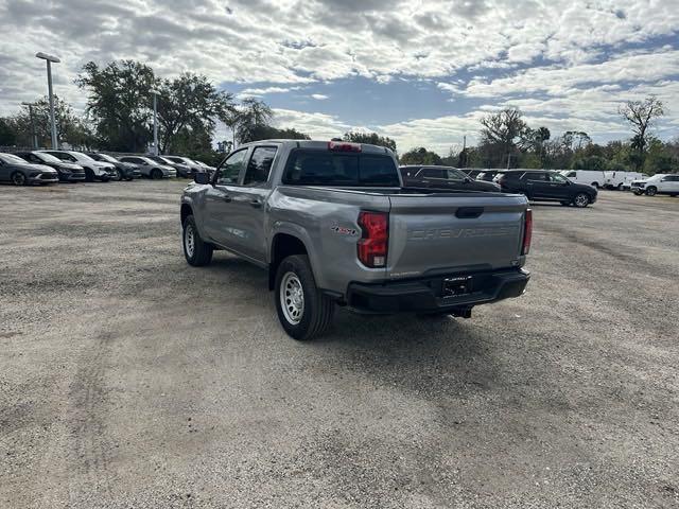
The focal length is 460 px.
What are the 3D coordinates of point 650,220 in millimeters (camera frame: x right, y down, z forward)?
(11782, -1305, 17547)

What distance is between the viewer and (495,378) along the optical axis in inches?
151

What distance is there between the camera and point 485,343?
4590 mm

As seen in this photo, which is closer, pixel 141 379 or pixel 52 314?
pixel 141 379

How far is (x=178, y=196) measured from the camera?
21.1 meters

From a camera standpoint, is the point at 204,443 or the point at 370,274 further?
the point at 370,274

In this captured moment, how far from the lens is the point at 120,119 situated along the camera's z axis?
52719mm

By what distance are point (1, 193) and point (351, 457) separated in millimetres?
20932

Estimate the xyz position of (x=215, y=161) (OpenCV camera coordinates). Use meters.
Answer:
(-13.48, -10.13, 50.59)

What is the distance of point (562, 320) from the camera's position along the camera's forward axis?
17.7 feet

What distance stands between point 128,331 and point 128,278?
7.33ft

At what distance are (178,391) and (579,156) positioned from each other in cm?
8208

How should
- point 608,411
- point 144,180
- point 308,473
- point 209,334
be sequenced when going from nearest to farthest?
1. point 308,473
2. point 608,411
3. point 209,334
4. point 144,180

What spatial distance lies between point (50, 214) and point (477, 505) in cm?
1413

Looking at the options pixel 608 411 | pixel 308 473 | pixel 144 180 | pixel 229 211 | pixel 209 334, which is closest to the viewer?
pixel 308 473

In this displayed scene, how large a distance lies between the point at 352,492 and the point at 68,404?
2.10 metres

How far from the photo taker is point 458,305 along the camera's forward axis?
151 inches

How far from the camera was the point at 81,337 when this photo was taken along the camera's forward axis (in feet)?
14.4

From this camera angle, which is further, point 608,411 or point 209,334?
point 209,334

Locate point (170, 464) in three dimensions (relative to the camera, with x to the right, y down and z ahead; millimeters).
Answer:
(-964, 1199, 2641)

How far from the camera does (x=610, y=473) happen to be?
2.68 metres

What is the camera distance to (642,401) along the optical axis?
3.55 m

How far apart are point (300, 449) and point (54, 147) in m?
36.0
